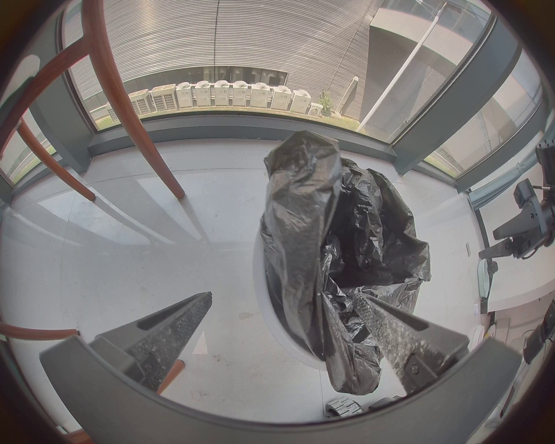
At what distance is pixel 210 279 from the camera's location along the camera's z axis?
314mm

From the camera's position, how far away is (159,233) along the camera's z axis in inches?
12.48

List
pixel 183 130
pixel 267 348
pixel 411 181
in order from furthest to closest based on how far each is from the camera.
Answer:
pixel 411 181 → pixel 183 130 → pixel 267 348

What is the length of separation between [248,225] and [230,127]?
0.333 metres

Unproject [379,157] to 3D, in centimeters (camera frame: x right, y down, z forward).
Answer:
(51.6, -32.9, 63.8)

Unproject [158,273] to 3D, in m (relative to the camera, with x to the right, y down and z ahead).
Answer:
(-0.280, 0.119, 0.286)

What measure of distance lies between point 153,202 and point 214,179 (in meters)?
0.184

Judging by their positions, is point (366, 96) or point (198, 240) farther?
point (366, 96)

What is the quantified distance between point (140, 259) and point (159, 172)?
8.60 inches

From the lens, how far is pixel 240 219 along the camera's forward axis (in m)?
0.380

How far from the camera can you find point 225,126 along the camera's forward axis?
42.6cm

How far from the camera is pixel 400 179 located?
654 mm

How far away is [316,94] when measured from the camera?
0.430 m

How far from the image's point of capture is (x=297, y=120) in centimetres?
51.9

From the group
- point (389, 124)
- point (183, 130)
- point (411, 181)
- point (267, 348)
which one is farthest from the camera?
point (411, 181)

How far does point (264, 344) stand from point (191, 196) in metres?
0.414

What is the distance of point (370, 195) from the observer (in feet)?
0.433

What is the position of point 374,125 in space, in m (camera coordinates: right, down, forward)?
(0.451, -0.453, 0.553)

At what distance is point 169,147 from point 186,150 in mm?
67

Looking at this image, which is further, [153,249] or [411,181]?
[411,181]

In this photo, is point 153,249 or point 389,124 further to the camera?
point 389,124

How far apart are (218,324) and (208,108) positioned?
65.4 cm

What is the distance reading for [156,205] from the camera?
337mm
